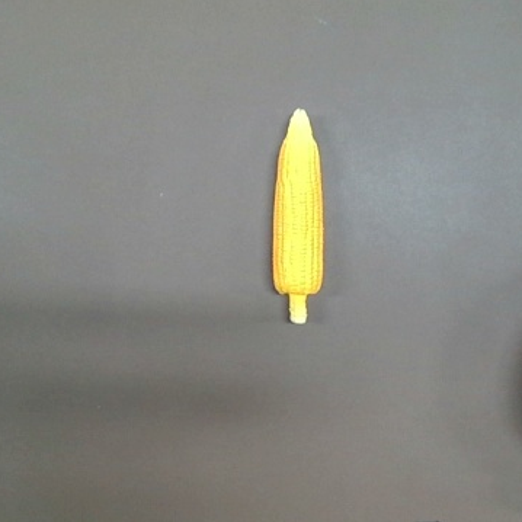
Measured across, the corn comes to forty-seven millimetres.
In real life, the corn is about two hundred eight millimetres long.
